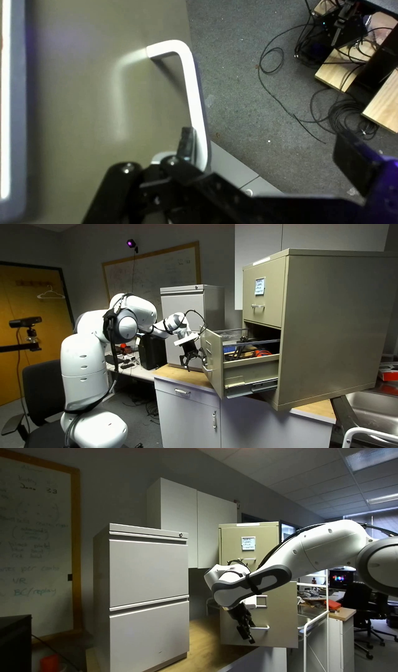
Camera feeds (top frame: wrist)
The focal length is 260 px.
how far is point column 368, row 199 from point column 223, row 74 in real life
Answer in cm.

133.3 centimetres

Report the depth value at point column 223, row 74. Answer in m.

1.394 metres

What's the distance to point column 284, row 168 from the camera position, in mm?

1227 millimetres

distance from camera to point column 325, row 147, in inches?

46.3 inches

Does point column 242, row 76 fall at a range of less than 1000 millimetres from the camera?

no

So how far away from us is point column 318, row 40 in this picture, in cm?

122.5 centimetres

